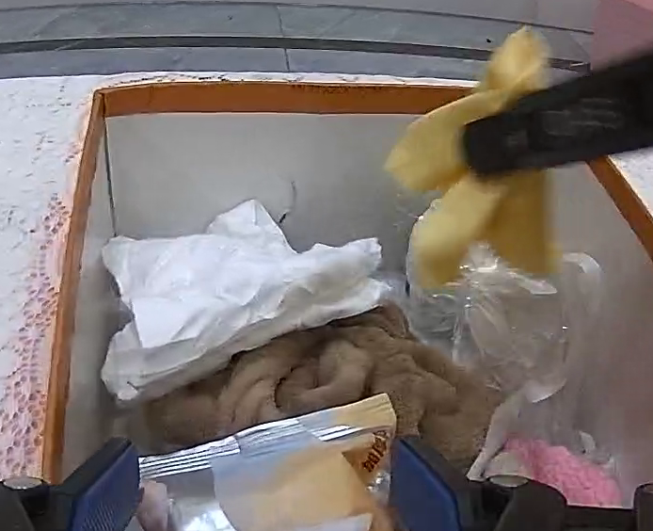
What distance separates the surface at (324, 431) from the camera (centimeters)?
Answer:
about 17.8 cm
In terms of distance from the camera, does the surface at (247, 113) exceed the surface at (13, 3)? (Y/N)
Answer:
N
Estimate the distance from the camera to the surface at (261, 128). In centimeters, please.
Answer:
about 29.3 cm
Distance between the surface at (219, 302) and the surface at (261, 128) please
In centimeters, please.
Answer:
about 11.0 cm
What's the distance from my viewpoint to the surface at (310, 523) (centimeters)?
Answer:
about 15.1 cm
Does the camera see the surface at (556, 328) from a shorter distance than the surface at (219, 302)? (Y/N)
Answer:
N
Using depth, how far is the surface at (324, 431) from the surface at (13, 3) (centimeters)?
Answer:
about 158.8 cm
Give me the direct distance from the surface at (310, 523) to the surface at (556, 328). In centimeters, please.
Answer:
about 13.9 cm
